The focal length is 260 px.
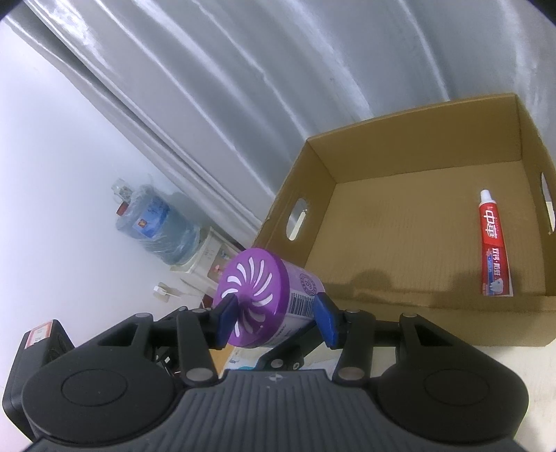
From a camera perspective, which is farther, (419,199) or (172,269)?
(172,269)

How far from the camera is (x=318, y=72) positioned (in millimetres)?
393

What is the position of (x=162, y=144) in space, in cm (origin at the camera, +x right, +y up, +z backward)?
(-38.0, 31.8, -77.3)

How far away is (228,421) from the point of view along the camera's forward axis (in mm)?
41

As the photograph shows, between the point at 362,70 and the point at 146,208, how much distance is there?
104.2 centimetres

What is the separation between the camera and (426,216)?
1.064 ft

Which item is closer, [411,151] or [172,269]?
[411,151]

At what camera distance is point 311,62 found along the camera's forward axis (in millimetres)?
379

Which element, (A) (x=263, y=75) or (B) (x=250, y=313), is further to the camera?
(A) (x=263, y=75)

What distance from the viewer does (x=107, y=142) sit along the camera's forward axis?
1.021m

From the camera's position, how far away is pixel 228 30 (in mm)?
409

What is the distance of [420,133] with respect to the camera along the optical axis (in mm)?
316

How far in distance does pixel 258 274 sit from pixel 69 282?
1303 mm

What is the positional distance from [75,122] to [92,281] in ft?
2.656

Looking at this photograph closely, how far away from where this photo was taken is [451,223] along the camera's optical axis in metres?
0.291

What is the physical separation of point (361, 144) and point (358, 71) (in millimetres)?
137

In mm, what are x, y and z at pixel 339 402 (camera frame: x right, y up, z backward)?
(14, -36, -46)
